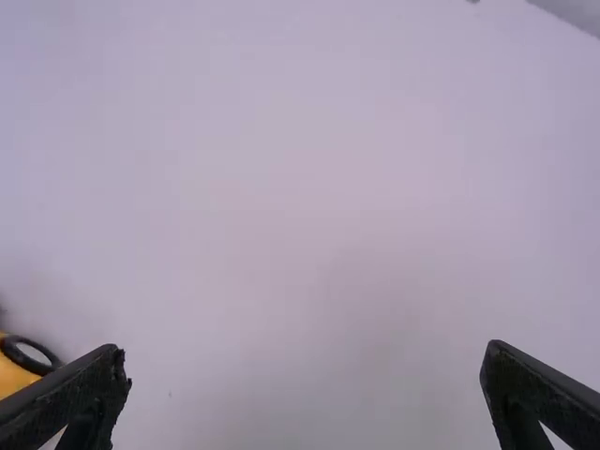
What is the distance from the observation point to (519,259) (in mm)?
196

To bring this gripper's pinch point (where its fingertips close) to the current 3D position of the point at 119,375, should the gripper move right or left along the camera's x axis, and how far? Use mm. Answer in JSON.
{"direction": "left", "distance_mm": 47}

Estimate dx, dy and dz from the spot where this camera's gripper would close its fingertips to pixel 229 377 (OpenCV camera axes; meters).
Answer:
(-0.034, 0.033, 0.073)

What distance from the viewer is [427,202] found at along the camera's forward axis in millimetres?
207

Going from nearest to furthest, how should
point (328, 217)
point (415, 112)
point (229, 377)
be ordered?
point (229, 377) → point (328, 217) → point (415, 112)

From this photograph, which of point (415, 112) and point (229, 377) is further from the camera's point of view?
point (415, 112)

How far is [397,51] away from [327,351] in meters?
0.204

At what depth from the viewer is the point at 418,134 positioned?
225 mm

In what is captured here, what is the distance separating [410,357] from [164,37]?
253mm

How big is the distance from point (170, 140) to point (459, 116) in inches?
7.08

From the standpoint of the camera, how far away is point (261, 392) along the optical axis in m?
0.166

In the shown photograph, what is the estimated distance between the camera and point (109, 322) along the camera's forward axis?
0.176 metres

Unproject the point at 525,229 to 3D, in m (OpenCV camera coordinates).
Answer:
(0.125, 0.000, 0.203)

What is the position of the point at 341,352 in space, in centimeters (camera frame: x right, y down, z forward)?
(1.9, 5.8, 17.4)

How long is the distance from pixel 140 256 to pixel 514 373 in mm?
171

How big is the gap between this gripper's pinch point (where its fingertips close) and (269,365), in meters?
0.083

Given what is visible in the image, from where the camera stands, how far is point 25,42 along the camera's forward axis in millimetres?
243

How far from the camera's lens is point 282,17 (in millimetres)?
261

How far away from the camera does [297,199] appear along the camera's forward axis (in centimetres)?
20.5

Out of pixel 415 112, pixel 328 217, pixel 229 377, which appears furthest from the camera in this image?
pixel 415 112

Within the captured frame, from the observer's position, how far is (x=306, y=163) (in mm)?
214

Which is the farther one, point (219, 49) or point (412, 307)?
point (219, 49)

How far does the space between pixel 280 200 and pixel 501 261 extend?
0.403 feet

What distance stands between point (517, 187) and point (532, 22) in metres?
0.148

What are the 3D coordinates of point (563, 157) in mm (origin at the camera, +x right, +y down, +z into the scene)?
(161, -44, 223)

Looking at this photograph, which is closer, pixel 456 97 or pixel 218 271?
pixel 218 271

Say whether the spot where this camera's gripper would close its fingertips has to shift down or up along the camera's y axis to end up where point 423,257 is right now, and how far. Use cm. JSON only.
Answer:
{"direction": "up", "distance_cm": 2.0}
